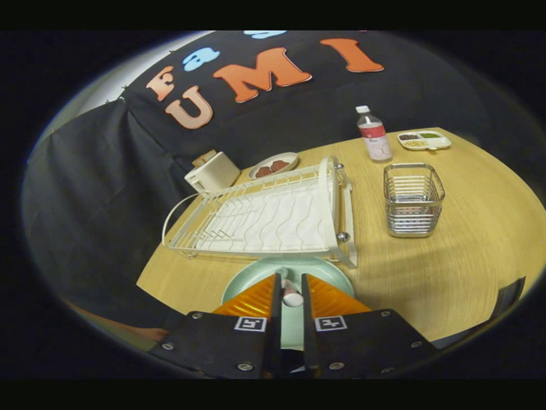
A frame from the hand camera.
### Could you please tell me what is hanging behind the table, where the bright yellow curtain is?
The curtain is black, with colourful letters on it.

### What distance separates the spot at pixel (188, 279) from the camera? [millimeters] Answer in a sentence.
In this image, the depth of the spot at pixel (188, 279) is roughly 412 mm.

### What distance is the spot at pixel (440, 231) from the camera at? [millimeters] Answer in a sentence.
The photo places the spot at pixel (440, 231) at a depth of 192 mm.

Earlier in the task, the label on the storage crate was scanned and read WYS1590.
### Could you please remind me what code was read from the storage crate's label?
WYS1590

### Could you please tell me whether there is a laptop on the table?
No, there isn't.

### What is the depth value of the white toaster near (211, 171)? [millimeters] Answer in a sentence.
The white toaster near (211, 171) is at a depth of 656 mm.

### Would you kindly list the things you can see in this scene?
A dish rack, a toaster, a bottle, a metal wire basket, a divided tray, plates and a gripper are on or above a wooden table, with letters on a dark curtain behind.

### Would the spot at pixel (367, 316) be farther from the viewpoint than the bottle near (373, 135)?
Nope

